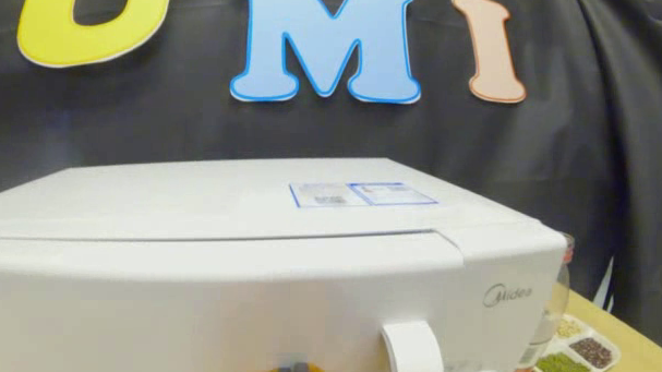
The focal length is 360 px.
Input: Identify the one closer to the camera: pixel (444, 251) or the white microwave @ (203, 291).
Output: the white microwave @ (203, 291)
Input: Q: distance between the white handle @ (412, 369) and pixel (87, 75)?
Output: about 65.7 cm
Input: In this picture, how far from the camera is pixel (87, 75)?
Output: about 47.7 cm
